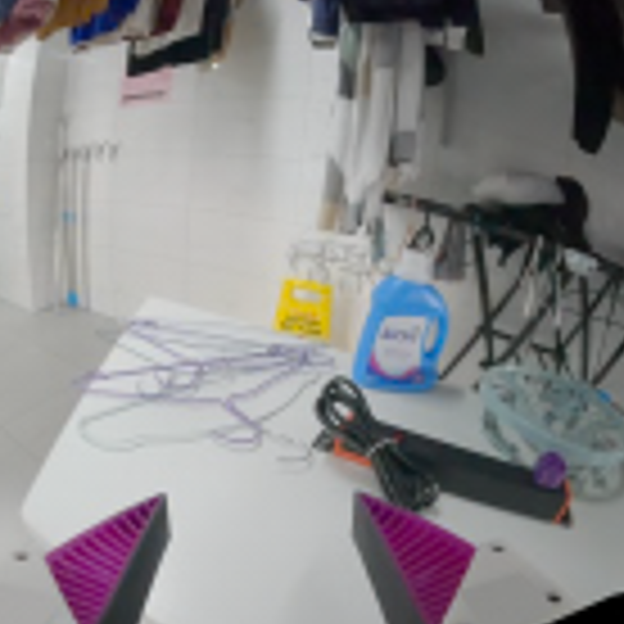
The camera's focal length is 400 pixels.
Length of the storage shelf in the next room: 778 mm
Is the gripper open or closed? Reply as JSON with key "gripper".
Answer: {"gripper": "open"}
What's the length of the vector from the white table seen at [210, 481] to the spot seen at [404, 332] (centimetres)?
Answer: 38
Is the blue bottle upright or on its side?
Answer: upright
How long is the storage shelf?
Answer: The storage shelf is 778 mm long.
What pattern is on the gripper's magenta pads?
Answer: parallel ridges
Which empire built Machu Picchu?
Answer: the Inca Empire
